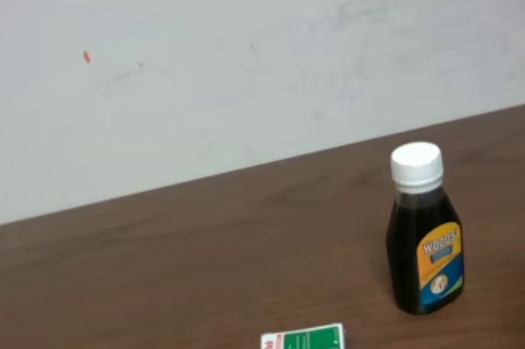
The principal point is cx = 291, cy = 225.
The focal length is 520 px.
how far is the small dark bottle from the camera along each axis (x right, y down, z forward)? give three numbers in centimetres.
(8.1, -0.1, 31.6)

